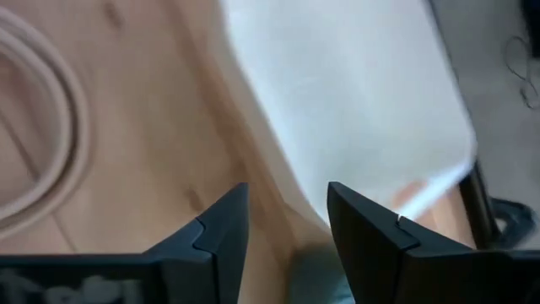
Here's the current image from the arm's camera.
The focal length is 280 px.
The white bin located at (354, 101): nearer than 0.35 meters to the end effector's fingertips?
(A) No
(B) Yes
B

